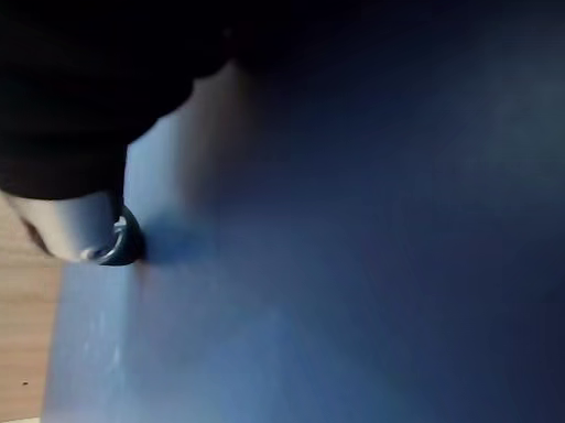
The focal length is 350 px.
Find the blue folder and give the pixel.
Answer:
(379, 281)

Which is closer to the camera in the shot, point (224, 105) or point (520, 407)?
point (520, 407)

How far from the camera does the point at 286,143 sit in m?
0.069

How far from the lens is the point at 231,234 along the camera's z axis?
0.262 ft

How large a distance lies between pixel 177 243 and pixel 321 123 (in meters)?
0.057

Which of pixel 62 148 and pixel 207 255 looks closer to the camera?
pixel 62 148

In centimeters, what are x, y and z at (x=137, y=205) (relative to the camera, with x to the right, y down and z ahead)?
(-5.2, -0.2, 12.3)

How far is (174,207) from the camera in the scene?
0.332 ft

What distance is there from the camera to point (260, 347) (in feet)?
0.246

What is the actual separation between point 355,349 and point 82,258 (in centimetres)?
7.2

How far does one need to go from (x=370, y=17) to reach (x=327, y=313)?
51 mm

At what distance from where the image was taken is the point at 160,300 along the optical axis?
11.1cm

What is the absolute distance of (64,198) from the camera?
0.071 metres

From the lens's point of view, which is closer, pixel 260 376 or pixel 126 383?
pixel 260 376

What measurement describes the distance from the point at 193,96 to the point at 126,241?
4.7cm

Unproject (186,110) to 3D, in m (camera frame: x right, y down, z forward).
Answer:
(-0.028, -0.029, 0.102)

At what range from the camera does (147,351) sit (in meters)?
0.119

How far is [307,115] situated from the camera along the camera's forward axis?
6.6cm
